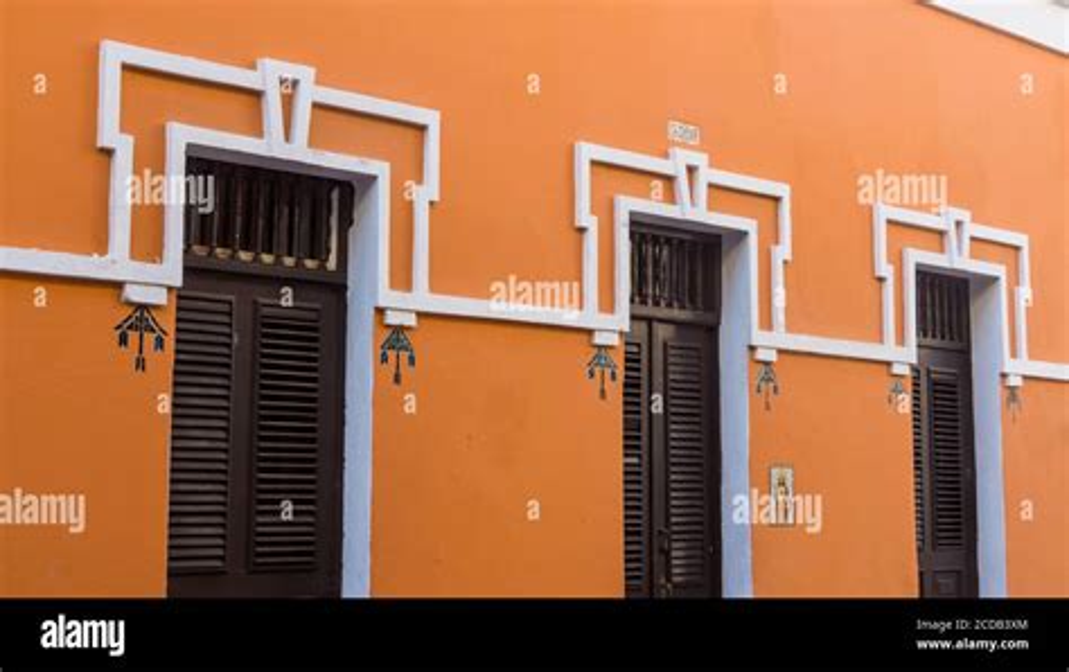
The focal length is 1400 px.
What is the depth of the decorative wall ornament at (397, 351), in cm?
773.8
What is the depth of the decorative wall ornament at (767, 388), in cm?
965.6
